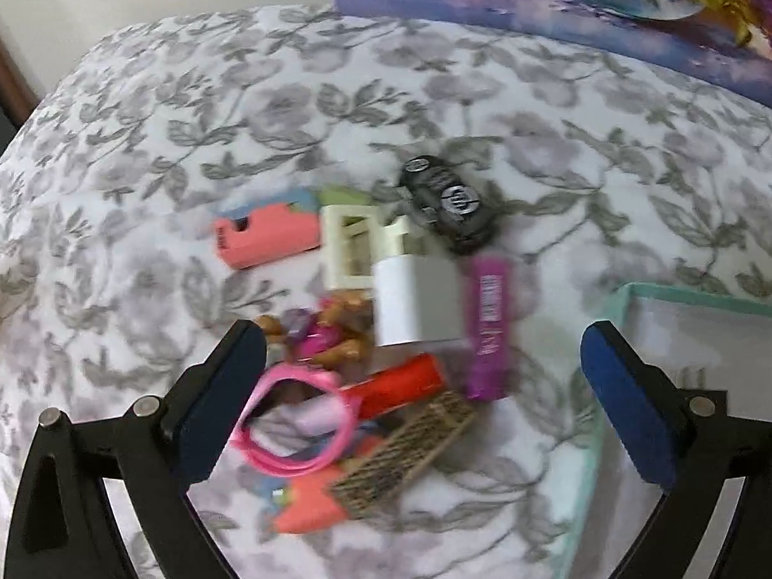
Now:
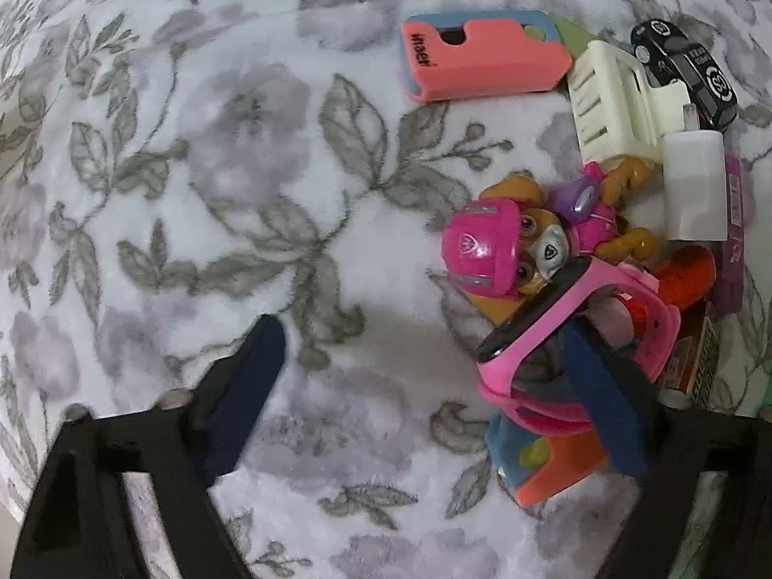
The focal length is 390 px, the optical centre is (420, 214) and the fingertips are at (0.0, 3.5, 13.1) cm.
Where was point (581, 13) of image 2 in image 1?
[350, 175]
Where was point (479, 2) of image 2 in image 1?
[271, 189]
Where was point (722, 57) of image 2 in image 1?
[503, 163]
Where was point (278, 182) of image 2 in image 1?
[160, 325]
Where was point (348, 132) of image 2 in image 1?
[195, 294]
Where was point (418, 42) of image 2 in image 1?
[221, 233]
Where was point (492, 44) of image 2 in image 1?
[266, 225]
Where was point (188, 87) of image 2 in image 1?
[117, 266]
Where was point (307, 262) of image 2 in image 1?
[173, 372]
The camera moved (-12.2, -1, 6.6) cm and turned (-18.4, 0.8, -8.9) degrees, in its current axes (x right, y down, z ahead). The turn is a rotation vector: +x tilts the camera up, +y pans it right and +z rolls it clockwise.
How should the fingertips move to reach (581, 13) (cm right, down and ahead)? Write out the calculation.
Match in image 1: (350, 175)
Lens distortion: too large to triangulate
Depth: about 16.9 cm
Right of the camera: about 8.3 cm
Down from the camera: about -10.4 cm
From the fingertips = (right, down, depth) - fingertips = (8.3, -10.4, 16.9) - (0.0, 3.5, 13.1) = (8.3, -13.9, 3.8) cm
Between the fingers? no
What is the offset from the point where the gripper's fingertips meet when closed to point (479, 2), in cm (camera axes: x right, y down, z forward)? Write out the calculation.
Match in image 1: (271, 189)
Lens distortion: too large to triangulate
Depth: about 16.2 cm
Right of the camera: about 2.8 cm
Down from the camera: about -9.9 cm
From the fingertips = (right, down, depth) - fingertips = (2.8, -9.9, 16.2) - (0.0, 3.5, 13.1) = (2.8, -13.4, 3.1) cm
Between the fingers? no
